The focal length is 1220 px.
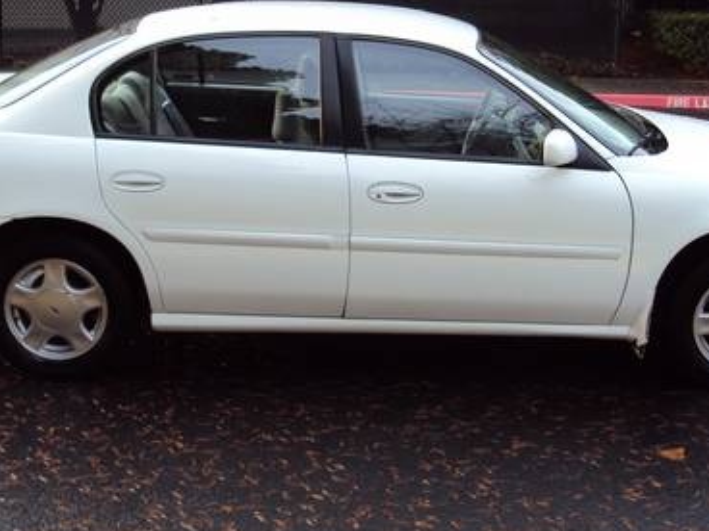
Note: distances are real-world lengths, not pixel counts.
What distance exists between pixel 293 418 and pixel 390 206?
2.94 ft

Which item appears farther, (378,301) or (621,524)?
(378,301)

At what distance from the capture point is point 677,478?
425 centimetres

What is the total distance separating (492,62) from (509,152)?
1.30 ft

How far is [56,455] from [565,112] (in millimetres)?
2341

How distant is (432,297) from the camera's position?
189 inches

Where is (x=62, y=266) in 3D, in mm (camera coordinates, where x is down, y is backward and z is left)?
(3, -4874, 1162)

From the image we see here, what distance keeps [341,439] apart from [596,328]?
113cm

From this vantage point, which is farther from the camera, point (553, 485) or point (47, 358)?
point (47, 358)

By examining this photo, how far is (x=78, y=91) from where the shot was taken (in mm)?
4850

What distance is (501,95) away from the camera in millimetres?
4867

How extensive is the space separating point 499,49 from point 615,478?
1997mm

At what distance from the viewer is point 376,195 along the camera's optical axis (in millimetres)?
4715

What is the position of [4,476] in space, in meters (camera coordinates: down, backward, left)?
(0.71, -4.19, 1.19)

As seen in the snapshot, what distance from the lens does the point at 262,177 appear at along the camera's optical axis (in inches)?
186

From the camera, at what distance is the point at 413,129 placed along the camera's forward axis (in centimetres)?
485

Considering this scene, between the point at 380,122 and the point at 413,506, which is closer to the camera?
the point at 413,506

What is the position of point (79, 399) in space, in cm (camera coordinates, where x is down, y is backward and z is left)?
(53, -486, 108)

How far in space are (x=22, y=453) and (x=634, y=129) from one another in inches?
113

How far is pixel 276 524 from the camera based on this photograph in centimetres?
387

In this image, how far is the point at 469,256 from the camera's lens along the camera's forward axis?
4733mm
